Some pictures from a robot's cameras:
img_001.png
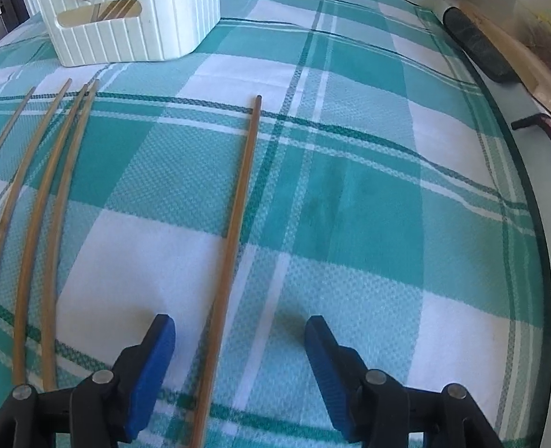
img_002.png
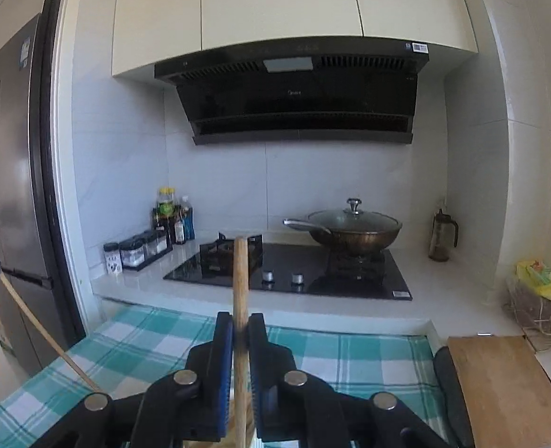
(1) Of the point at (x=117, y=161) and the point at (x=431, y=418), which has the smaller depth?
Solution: The point at (x=431, y=418).
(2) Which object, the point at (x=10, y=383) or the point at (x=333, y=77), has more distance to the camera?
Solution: The point at (x=10, y=383).
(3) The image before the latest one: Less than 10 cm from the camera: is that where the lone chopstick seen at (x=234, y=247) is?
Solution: No.
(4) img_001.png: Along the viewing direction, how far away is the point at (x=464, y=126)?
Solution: 21.6 cm.
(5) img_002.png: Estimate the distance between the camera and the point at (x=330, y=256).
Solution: 91.1 cm.
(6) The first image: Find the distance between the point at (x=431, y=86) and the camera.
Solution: 24.1 cm.
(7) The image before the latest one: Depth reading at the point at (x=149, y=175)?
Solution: 15.3 cm.
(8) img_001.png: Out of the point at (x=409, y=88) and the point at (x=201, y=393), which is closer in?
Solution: The point at (x=201, y=393).
